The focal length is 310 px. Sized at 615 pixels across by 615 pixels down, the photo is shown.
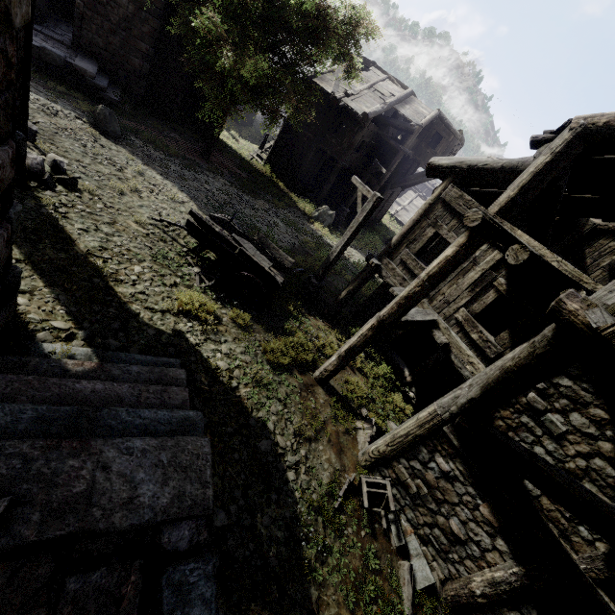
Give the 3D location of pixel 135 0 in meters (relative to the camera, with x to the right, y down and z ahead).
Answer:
(-8.29, -14.76, 14.78)

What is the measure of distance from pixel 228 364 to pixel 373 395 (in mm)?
4719

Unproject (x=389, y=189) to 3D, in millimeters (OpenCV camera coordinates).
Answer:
(6726, -9636, 25172)

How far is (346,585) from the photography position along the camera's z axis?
4727 mm

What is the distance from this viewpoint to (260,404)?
21.1ft

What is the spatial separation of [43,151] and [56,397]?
8.47 metres

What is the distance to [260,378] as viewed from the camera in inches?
274

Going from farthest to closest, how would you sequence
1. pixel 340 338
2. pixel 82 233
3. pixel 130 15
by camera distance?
pixel 130 15 > pixel 340 338 > pixel 82 233

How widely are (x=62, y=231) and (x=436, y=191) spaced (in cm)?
929

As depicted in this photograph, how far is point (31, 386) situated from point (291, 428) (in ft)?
14.2

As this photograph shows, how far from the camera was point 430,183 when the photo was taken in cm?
5000

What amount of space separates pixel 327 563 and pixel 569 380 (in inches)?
183

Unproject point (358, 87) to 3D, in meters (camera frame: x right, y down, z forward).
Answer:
(3.44, -14.69, 20.58)

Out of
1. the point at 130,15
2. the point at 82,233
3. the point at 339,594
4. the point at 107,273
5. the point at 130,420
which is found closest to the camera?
the point at 130,420

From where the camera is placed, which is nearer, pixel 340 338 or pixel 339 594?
pixel 339 594

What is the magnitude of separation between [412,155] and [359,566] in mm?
24809

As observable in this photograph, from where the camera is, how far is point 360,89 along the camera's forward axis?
20.6 m

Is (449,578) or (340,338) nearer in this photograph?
(449,578)

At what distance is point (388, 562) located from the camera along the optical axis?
17.9ft

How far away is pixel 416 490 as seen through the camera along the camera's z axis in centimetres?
603

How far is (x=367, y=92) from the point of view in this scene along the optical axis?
20734mm

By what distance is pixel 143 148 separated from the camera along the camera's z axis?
13375 millimetres

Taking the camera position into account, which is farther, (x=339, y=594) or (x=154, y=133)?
(x=154, y=133)
